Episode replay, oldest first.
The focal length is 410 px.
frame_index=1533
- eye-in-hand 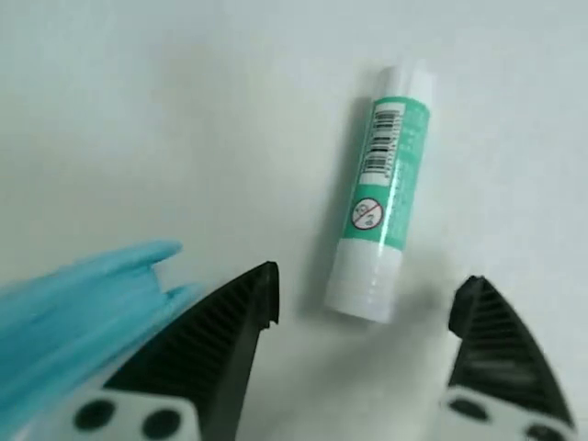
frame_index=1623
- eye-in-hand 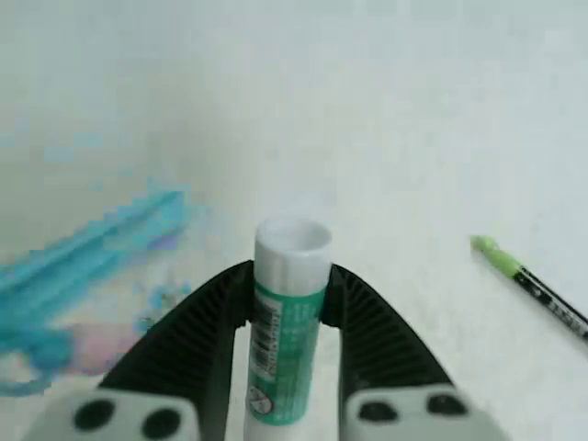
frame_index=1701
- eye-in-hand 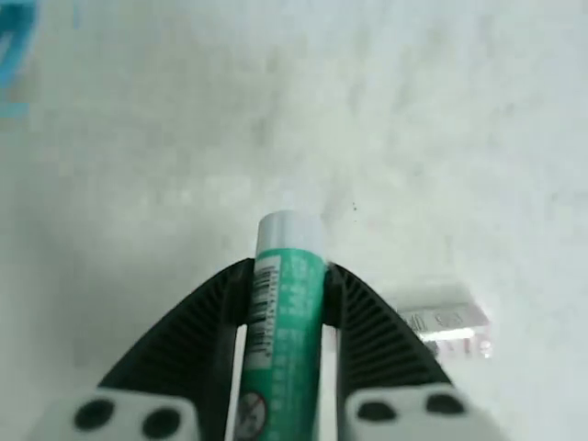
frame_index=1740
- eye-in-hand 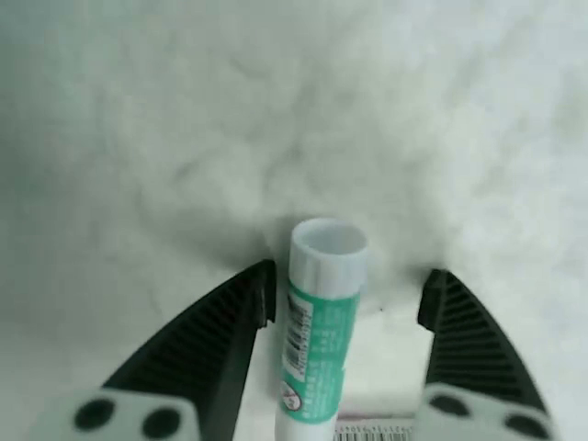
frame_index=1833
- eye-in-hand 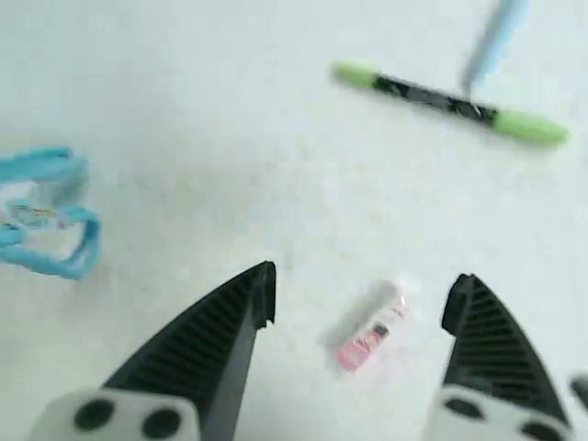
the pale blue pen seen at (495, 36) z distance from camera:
26.0 cm.
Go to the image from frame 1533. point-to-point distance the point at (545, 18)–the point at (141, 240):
19.0 cm.
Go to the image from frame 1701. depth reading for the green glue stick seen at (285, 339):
10.6 cm.
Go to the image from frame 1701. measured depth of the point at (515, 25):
15.0 cm.
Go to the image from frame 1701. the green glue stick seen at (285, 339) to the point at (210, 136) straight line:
9.3 cm.
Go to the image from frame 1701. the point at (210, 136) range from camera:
16.6 cm.
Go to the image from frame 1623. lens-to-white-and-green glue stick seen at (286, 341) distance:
12.8 cm.
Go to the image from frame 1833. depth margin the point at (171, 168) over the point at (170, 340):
19.3 cm.
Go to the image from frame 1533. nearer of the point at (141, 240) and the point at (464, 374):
The point at (464, 374).
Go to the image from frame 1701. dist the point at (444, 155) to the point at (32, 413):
22.7 cm.
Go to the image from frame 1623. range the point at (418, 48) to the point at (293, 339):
24.5 cm.
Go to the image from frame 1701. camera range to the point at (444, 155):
16.2 cm.
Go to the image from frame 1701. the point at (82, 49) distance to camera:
16.2 cm.
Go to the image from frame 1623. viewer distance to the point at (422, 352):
9.3 cm.
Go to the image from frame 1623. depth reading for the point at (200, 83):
31.0 cm.
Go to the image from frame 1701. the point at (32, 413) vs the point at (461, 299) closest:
The point at (461, 299).
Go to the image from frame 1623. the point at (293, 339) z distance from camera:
12.7 cm.
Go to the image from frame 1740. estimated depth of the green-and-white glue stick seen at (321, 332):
12.0 cm.
